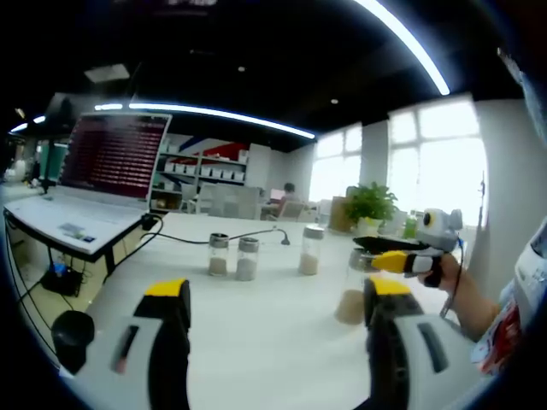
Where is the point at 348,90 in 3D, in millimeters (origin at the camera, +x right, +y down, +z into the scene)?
(1105, -1799, 2285)

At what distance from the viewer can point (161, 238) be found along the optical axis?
0.509m

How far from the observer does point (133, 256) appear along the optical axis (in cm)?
32.2

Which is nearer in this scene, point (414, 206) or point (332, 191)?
point (414, 206)

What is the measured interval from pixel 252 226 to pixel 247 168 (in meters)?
4.491

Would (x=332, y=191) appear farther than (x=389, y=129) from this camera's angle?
Yes

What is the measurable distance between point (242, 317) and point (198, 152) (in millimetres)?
5417

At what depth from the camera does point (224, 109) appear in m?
3.630

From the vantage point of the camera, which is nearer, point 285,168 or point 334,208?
point 334,208

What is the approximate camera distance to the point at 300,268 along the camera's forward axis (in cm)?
44.4

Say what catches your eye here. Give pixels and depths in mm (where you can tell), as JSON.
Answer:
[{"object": "potted plant", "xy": [369, 205], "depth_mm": 1026}, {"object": "seasoning bottle", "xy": [350, 295], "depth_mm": 237}, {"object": "bright windows", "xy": [436, 171]}]

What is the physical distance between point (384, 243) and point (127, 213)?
1.579 feet

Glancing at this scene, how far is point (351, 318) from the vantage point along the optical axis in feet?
0.751

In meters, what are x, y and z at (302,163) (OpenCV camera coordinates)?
(0.680, -1.157, 5.162)

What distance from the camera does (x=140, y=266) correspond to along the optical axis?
291 millimetres

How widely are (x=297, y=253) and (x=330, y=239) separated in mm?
368

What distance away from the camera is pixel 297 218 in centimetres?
296.3

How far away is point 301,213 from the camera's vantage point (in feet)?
9.789
